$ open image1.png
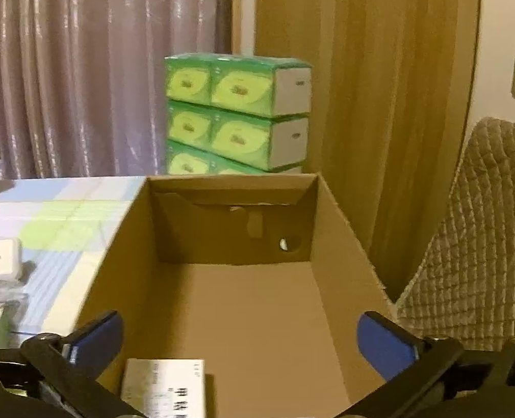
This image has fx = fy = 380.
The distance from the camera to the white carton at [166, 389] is 30 cm.
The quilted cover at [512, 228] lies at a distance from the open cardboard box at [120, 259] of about 62 cm.
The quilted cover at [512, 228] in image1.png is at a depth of 57 cm.
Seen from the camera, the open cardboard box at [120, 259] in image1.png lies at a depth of 33 cm.
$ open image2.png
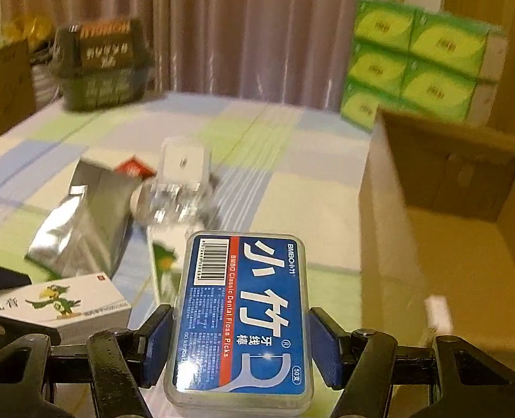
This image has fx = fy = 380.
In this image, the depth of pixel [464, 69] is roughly 48 cm.
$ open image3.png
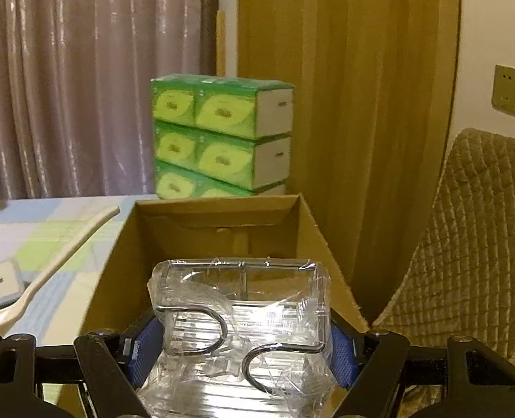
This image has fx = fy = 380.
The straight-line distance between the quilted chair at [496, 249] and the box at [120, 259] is 61 cm.
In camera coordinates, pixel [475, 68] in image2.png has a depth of 47 cm.
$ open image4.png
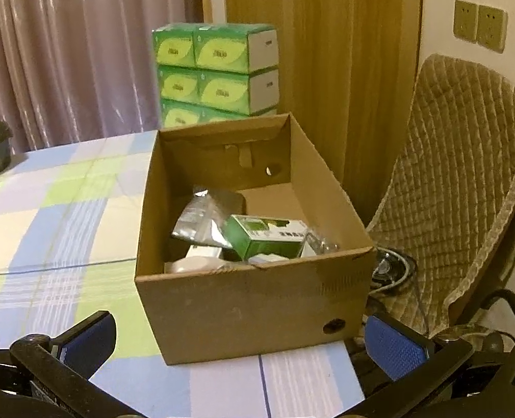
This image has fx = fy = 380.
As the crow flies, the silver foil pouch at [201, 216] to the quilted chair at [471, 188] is 55 cm.
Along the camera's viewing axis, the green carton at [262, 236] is 44 cm out.
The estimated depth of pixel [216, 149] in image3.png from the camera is 63 cm.
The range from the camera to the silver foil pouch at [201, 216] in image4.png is 49 cm.
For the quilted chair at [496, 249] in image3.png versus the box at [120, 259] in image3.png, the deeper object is the quilted chair.
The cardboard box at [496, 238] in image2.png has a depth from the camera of 44 cm.
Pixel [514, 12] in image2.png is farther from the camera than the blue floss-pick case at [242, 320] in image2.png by 43 cm.
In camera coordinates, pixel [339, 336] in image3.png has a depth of 11 cm.
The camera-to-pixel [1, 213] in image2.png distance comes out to 41 cm.
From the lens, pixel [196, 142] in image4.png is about 59 cm away.
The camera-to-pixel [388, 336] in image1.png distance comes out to 10 cm.
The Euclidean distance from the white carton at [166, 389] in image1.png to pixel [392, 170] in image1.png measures 71 cm.
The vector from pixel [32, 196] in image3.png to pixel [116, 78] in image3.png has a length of 67 cm.
